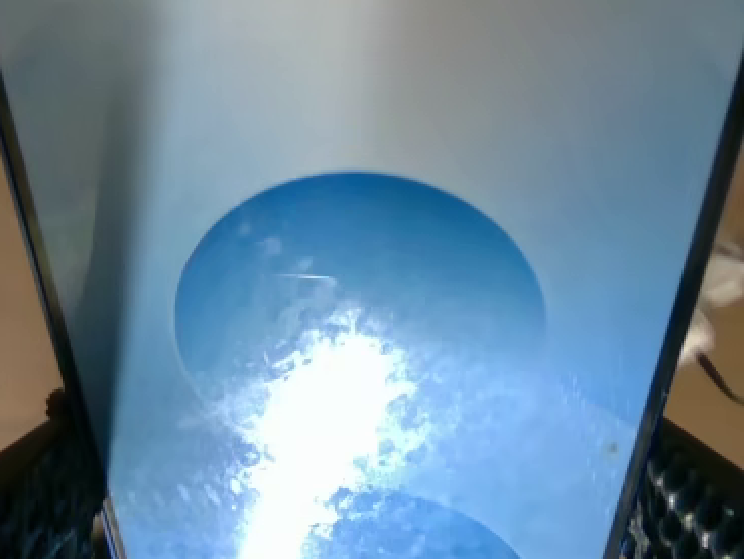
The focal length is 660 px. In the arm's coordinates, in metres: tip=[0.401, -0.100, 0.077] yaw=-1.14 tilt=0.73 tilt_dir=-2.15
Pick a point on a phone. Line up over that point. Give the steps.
Phone: pixel (372, 89)
Going straight down, the gripper lands at: (359, 450)
Gap right in the image ≈ 0.012 m
Gap up in the image ≈ 0.050 m
Image right, in the arm's axes = (cos(yaw), sin(yaw)) = (cos(-1.14), sin(-1.14)) = (0.418, -0.909)
Image up, in the arm's axes = (-sin(yaw), cos(yaw)) = (0.909, 0.418)
Move = gap right × image right + gap up × image up = 0.012 × (0.418, -0.909) + 0.050 × (0.909, 0.418) = (0.050, 0.010) m
Goal = tip + move = (0.401, -0.100) + (0.050, 0.010) = (0.451, -0.090) m
Distance to move = √(0.050² + 0.010²) = 0.051 m
Already lined up (within 0.02 m)? 0.051 ≥ 0.02, so no
